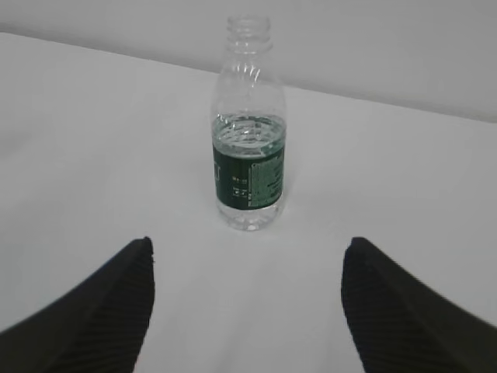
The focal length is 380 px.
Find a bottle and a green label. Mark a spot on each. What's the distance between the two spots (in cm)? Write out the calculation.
Bottle: at (249, 106), depth ≈ 27.5 cm
Green label: at (249, 184), depth ≈ 30.0 cm
Difference across the image ≈ 5.7 cm
Depth difference = 30.0 - 27.5 = 2.5 cm
Distance = sqrt(difference across the image^2 + depth difference^2) = sqrt(5.7^2 + 2.5^2) = 6.2 cm
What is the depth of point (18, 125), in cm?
47.0
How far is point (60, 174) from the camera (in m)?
0.396
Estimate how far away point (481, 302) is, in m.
0.279
